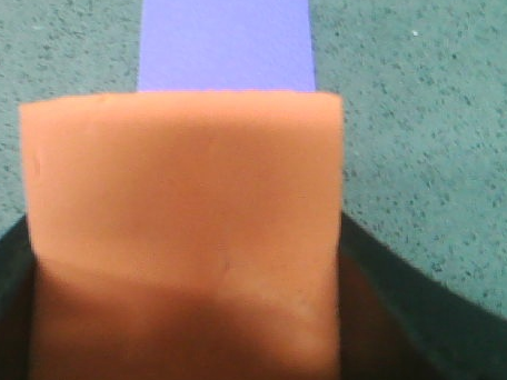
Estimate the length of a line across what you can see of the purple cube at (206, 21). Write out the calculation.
Real size ≈ 6.0 cm
Edge pixels: (142, 21), (310, 22)
Size in pixels = √((310 - 142)² + (22 - 21)²) = 168 px
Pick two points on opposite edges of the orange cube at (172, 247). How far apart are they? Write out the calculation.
Real size ≈ 5.3 cm
Edge pixels: (32, 247), (338, 247)
Size in pixels = 338 - 32 = 306 px
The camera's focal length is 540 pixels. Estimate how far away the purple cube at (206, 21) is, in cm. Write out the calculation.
Distance from the camera = focal length · real size / size in pixels = 540 · 6.0 / 168 = 19.3 cm
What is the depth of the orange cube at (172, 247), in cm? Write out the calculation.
Distance from the camera = focal length · real size / size in pixels = 540 · 5.3 / 306 = 9.4 cm
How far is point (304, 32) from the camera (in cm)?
19.4
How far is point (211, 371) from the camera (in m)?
0.09
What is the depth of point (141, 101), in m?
0.09
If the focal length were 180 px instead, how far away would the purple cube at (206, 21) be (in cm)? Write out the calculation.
Distance from the camera = focal length · real size / size in pixels = 180 · 6.0 / 168 = 6.4 cm
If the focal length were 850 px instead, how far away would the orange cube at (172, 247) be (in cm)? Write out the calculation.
Distance from the camera = focal length · real size / size in pixels = 850 · 5.3 / 306 = 14.7 cm
